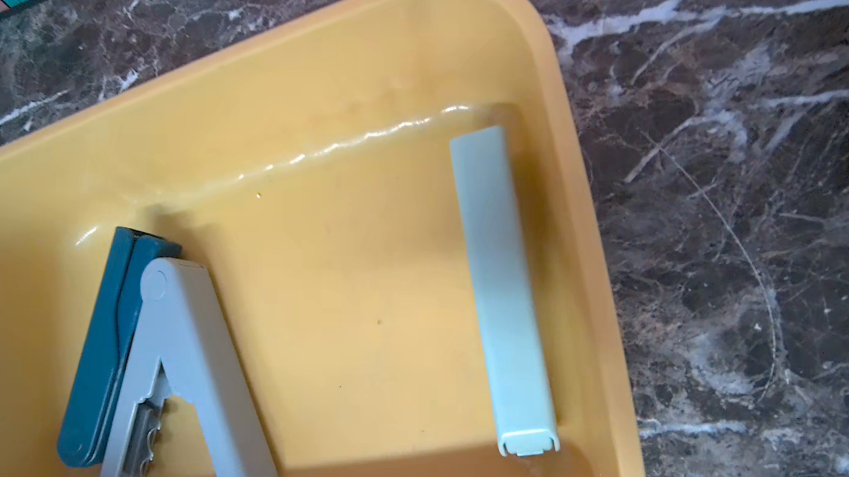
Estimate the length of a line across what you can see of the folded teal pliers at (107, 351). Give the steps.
Real span ≈ 14.2 cm
Edge pixels: (65, 464), (151, 234)
Span in pixels = sqrt((151 - 65)^2 + (464 - 234)^2) = 246 px
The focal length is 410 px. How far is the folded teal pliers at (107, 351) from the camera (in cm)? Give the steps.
Depth = focal length * real span / span in pixels = 410 * 14.2 / 246 = 23.7 cm
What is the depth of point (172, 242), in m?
0.260
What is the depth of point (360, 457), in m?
0.230
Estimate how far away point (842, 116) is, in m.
0.186
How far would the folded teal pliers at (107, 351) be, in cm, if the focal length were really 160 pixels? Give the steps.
Depth = focal length * real span / span in pixels = 160 * 14.2 / 246 = 9.2 cm
